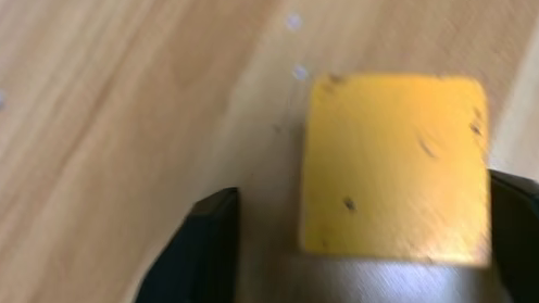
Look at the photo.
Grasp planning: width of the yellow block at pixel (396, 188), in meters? 0.043 m.
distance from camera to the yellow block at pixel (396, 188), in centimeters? 10.0 cm.
